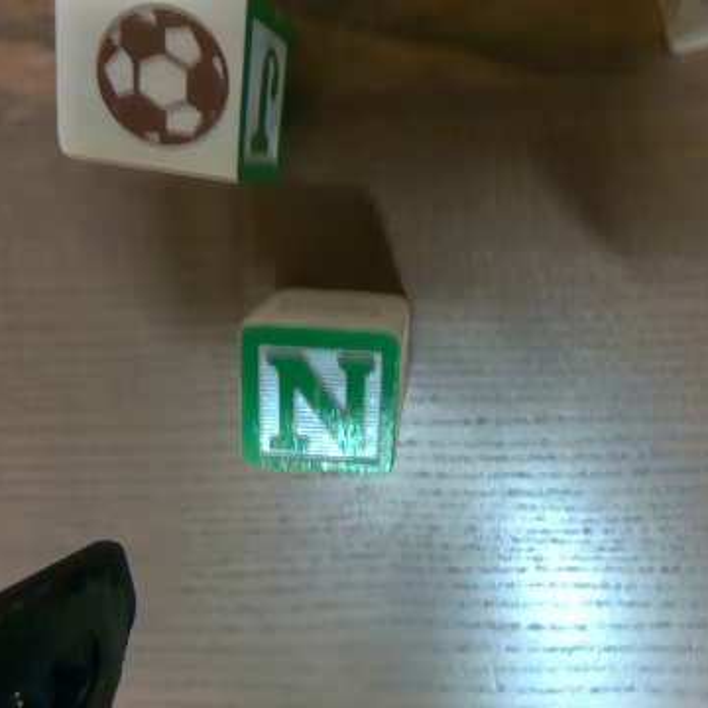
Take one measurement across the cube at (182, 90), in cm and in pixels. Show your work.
Real size ≈ 3.9 cm
Edges: (58, 90), (286, 90)
Size in the image = 286 - 58 = 228 px
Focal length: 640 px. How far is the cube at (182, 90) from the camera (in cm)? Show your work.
Depth = focal length · real size / size in the image = 640 · 3.9 / 228 = 10.9 cm
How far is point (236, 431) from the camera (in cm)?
15.4
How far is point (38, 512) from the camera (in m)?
0.16
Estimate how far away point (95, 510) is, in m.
0.16
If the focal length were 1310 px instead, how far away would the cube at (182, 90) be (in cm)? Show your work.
Depth = focal length · real size / size in the image = 1310 · 3.9 / 228 = 22.4 cm
